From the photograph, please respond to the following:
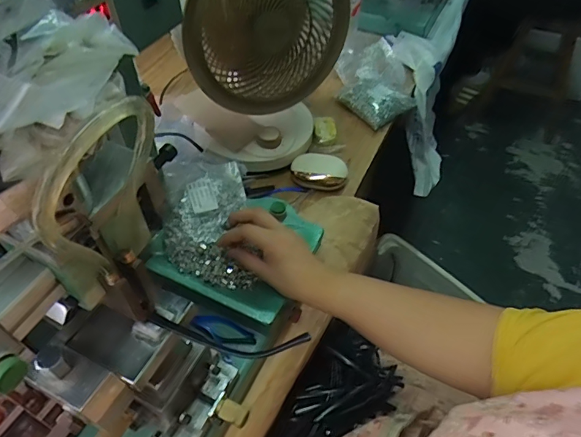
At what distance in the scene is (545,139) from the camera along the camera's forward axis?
6.689 feet

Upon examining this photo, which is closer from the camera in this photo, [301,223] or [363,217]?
[301,223]

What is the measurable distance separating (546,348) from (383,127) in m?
0.526

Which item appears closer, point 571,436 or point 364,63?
point 571,436

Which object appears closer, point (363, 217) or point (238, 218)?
point (238, 218)

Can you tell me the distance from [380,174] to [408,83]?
0.264 meters

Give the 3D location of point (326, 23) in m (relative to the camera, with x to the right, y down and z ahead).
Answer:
(0.049, -0.264, 0.596)

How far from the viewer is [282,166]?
69.9 centimetres

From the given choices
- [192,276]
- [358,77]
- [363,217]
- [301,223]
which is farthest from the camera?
[358,77]

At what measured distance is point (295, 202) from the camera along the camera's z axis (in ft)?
2.228

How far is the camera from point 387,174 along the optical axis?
1.085m

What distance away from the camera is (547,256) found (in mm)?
1573

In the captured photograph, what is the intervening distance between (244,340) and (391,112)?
50.3 centimetres

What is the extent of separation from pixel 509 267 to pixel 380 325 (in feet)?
4.251

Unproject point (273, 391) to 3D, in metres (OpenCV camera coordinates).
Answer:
(-0.020, 0.199, 0.508)

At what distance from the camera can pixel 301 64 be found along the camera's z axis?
0.620 meters

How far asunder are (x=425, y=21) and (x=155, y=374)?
0.970 m

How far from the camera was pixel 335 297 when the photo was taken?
1.499 ft

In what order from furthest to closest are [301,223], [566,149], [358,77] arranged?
1. [566,149]
2. [358,77]
3. [301,223]

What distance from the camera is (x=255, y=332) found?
486 millimetres

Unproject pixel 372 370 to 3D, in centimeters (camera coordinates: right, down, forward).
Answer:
(11.9, 22.0, 63.7)

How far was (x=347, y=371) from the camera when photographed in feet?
2.002

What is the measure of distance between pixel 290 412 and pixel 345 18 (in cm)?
51.5
